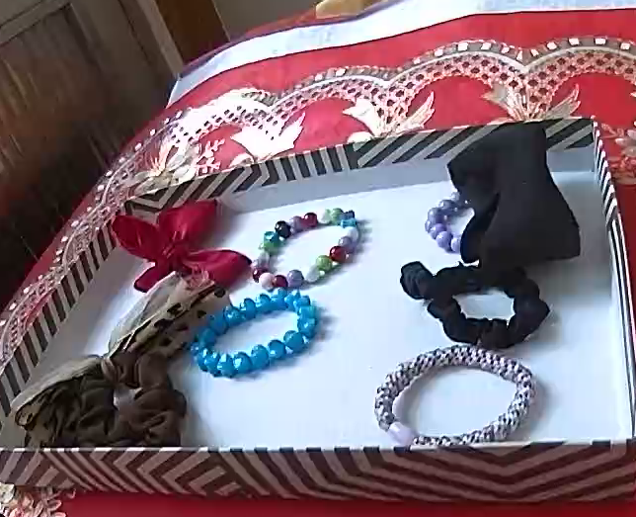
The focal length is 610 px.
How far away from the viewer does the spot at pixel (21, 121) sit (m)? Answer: 0.676 m
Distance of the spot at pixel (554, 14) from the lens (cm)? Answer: 45.4 cm
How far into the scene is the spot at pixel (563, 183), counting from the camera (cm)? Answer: 33.4 cm
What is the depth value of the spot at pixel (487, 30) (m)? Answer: 0.468 m
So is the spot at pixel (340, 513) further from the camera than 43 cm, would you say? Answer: no
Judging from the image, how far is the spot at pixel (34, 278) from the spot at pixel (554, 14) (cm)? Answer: 49.9 cm
